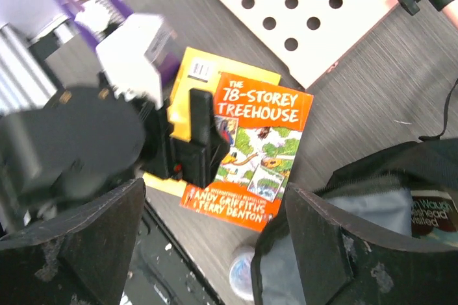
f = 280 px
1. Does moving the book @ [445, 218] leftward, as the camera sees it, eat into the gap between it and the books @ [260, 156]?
yes
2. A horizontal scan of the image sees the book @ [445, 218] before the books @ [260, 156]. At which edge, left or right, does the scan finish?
left
